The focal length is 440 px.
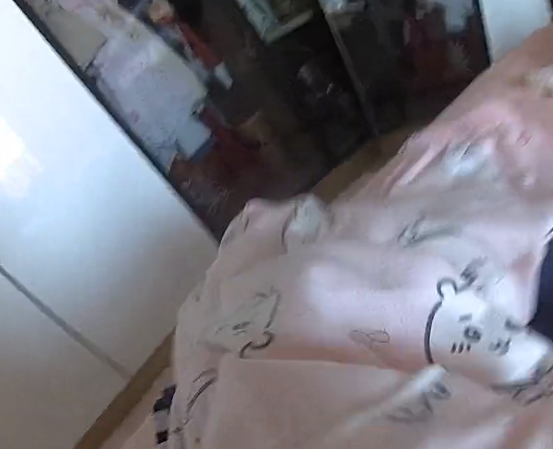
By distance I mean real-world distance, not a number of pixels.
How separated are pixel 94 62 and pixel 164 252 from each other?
1.599 ft

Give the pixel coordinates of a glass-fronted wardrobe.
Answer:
(264, 0)

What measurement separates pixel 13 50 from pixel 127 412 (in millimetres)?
939

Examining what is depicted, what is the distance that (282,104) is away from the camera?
1.157 meters

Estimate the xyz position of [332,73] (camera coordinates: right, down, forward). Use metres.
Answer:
(0.142, -0.437, 1.199)

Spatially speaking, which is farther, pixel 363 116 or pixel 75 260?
pixel 363 116

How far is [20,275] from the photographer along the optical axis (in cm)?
85.6

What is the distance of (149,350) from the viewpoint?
1.059 metres

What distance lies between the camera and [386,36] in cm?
121.0

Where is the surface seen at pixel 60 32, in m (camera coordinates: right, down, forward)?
(-0.477, -0.453, 0.824)

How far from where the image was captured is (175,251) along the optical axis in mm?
1057

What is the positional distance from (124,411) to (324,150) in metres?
0.902

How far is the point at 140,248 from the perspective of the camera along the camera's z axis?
3.304 feet

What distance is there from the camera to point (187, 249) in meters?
1.072

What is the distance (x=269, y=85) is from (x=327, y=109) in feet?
0.640

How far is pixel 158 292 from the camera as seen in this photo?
1049mm

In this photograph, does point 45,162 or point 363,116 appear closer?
point 45,162

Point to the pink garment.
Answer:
(370, 425)
